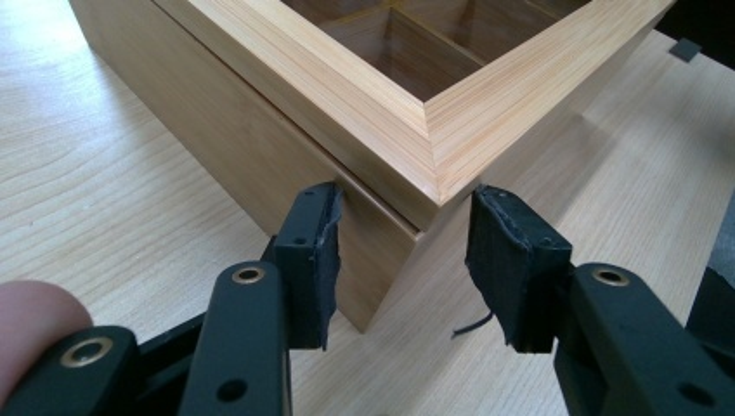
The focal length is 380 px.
pixel (685, 236) depth ... 22 cm
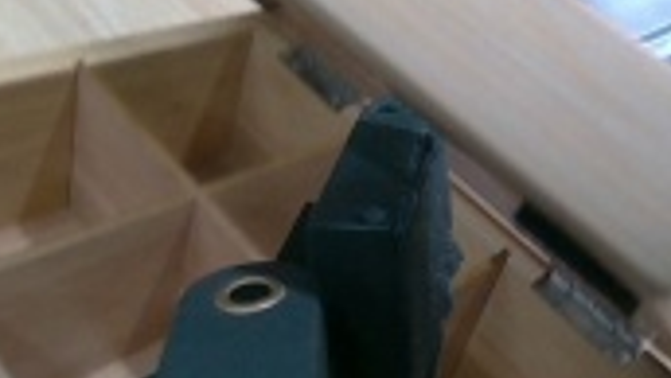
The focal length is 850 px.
pixel (212, 40) depth ... 34 cm
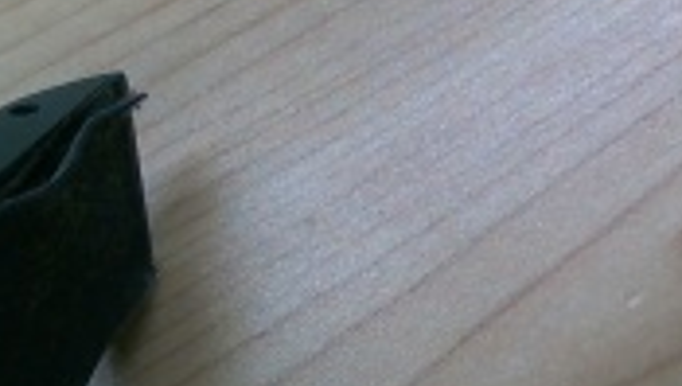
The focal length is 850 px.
pixel (567, 165) depth ... 10 cm
